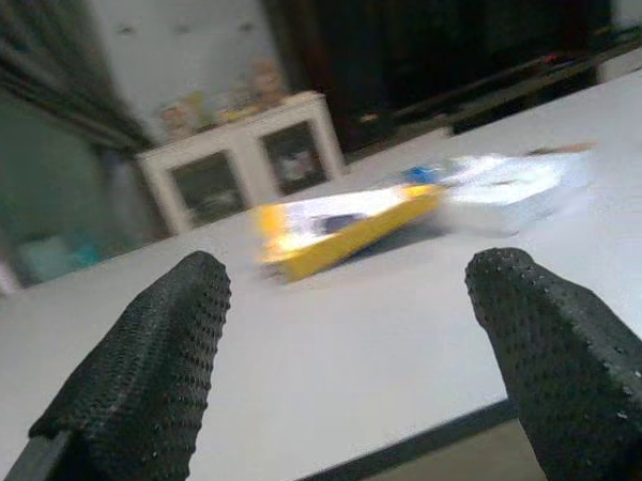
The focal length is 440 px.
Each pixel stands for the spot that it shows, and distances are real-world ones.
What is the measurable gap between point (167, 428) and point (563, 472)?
65mm

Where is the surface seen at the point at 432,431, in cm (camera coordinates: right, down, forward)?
(6.2, 10.6, 23.9)

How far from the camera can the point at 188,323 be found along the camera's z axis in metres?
0.077

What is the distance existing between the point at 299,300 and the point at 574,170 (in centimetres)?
31.0

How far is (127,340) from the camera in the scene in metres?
0.066

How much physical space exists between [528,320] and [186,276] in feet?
0.215

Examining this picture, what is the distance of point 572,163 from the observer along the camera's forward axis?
0.440 metres

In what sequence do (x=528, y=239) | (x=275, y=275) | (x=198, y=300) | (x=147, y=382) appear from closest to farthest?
1. (x=147, y=382)
2. (x=198, y=300)
3. (x=528, y=239)
4. (x=275, y=275)

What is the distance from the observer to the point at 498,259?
9.4 centimetres

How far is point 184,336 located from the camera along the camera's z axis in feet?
0.243

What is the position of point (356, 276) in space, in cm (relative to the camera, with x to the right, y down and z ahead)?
(3.5, 3.5, 42.7)

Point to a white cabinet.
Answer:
(239,165)

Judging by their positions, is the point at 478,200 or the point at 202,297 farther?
the point at 478,200

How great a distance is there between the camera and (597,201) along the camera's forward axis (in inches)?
16.30

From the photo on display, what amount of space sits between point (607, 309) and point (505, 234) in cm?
35.8

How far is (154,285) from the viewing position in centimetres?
8.2

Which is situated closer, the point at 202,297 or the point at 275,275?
the point at 202,297

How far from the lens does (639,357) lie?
0.202ft
